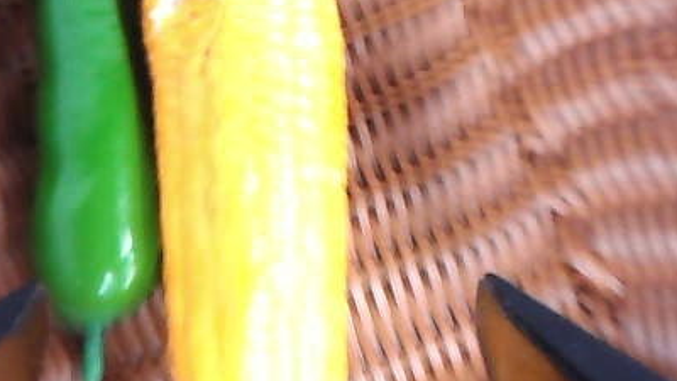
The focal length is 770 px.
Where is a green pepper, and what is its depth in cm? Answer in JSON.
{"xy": [95, 198], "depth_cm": 18.3}
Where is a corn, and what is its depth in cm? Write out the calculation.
Location: (242, 33)
Edges: (161, 223), (346, 209)
Size in the image = √((346 − 161)² + (223 − 209)²) = 186 px
Real size ≈ 4.4 cm
Depth = focal length × real size ÷ size in the image = 770 × 4.4 ÷ 186 = 18.2 cm
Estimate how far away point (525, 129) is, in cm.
22.4
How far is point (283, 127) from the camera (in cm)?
17.4
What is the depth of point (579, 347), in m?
0.10
